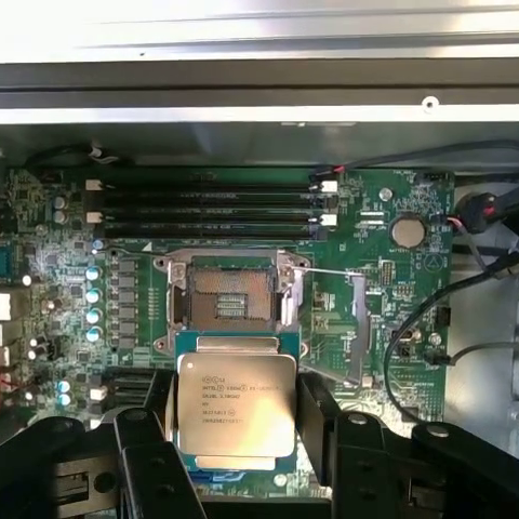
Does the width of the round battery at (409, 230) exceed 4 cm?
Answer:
no
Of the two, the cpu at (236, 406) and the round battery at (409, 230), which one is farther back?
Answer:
the round battery
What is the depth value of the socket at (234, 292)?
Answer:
28.3 cm
